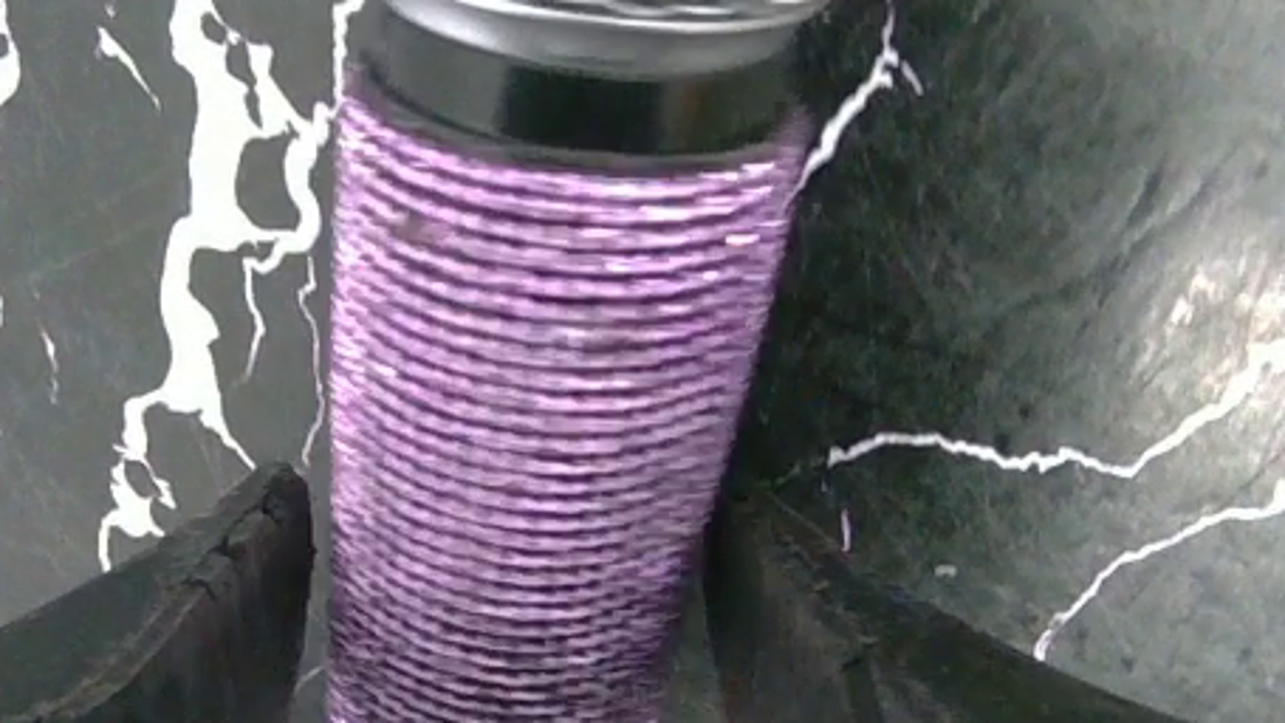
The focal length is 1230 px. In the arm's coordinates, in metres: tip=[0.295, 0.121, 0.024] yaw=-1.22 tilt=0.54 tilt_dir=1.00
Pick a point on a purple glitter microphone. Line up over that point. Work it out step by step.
Purple glitter microphone: at (535, 427)
Going straight down, the gripper lands at: (503, 495)
Gap right in the picture ≈ 0.013 m
Gap up in the picture ≈ 0.028 m
Picture right, in the arm's axes = (cos(yaw), sin(yaw)) = (cos(-1.22), sin(-1.22)) = (0.344, -0.939)
Picture up, in the arm's axes = (-sin(yaw), cos(yaw)) = (0.939, 0.344)
Move = gap right × picture right + gap up × picture up = 0.013 × (0.344, -0.939) + 0.028 × (0.939, 0.344) = (0.031, -0.003) m
Goal = tip + move = (0.295, 0.121) + (0.031, -0.003) = (0.326, 0.118) m
Distance to move = √(0.031² + (-0.003)²) = 0.031 m
Lined up before moving (within 0.02 m)? 0.031 ≥ 0.02, so no
